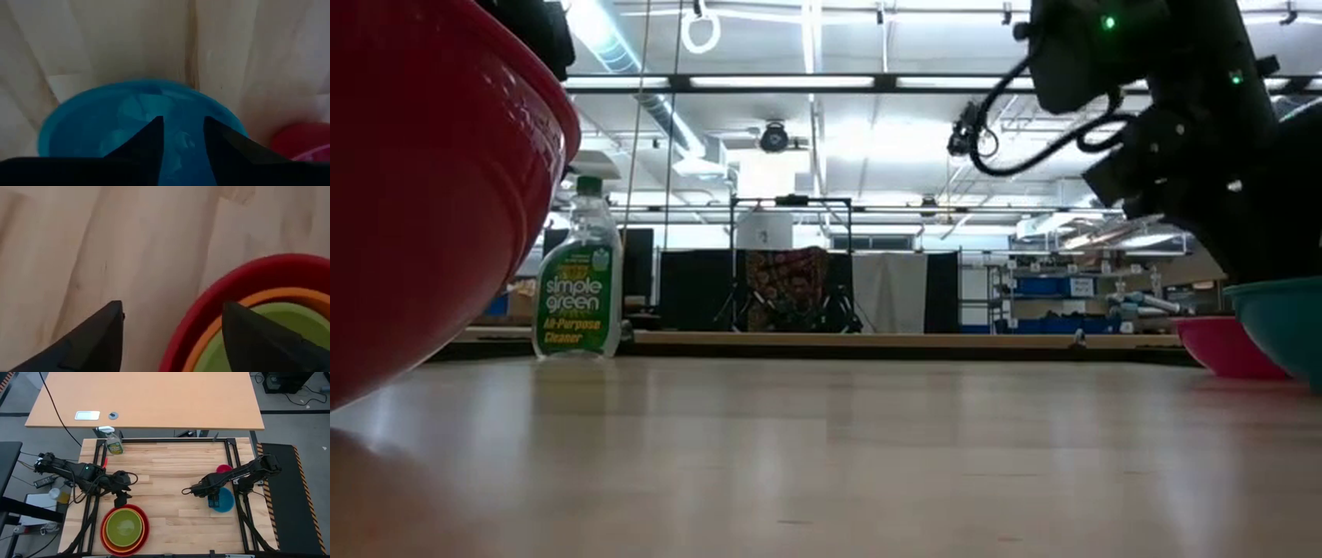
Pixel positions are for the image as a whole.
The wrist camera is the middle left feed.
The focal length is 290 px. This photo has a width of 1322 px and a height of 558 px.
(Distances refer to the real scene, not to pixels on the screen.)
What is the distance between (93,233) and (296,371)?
0.905ft

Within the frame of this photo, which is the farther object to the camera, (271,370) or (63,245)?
(63,245)

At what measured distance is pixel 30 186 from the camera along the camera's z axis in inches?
11.66

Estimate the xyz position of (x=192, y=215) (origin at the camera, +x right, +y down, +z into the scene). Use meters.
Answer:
(0.032, -0.076, 0.350)

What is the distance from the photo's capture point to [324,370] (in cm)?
6.2

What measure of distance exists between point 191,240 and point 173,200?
0.053 metres

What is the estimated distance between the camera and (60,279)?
29.4 centimetres

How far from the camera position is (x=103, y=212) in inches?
12.46

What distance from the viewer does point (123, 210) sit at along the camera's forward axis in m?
0.324

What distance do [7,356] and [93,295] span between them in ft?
0.324

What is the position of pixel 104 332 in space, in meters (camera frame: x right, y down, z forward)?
(-0.016, 0.014, 0.077)

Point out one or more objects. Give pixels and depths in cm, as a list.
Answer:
- orange bowl [294, 294]: 25.6 cm

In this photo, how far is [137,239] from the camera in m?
0.325

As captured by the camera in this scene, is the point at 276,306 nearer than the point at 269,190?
Yes

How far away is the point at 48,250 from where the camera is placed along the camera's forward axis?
29.4 centimetres

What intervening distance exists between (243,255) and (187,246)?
0.074 meters

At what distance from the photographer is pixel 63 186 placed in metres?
0.306

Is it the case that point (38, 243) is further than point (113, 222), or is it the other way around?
point (113, 222)
